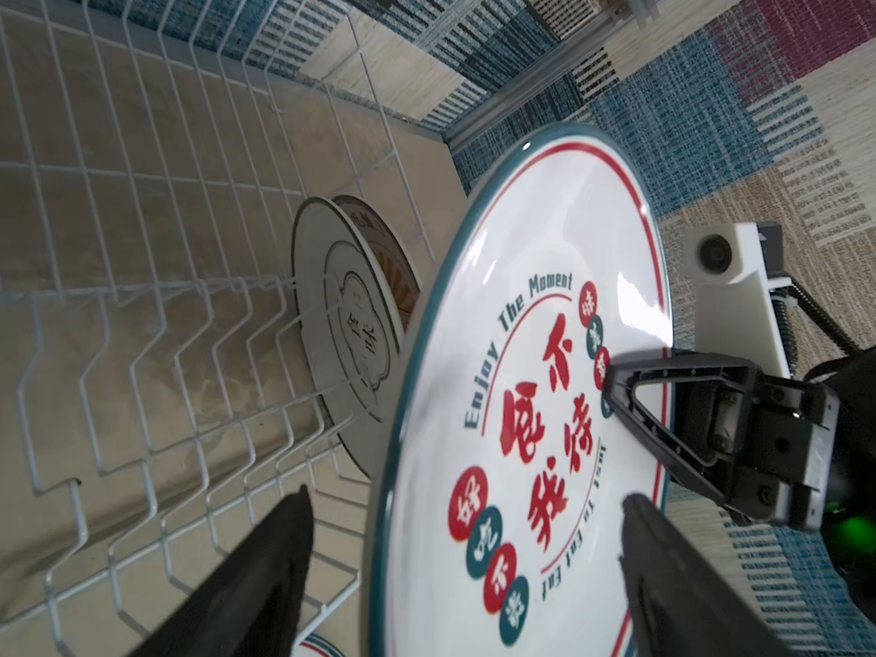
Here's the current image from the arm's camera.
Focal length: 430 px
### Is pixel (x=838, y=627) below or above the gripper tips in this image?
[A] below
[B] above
A

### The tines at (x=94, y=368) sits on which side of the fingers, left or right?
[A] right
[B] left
B

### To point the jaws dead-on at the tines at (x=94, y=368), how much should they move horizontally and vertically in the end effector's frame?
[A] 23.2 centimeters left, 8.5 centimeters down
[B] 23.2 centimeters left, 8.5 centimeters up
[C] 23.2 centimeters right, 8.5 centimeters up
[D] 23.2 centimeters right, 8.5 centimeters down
A

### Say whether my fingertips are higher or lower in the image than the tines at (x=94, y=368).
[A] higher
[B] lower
B

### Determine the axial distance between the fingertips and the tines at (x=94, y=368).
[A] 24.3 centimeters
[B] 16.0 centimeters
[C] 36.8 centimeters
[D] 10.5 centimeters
B

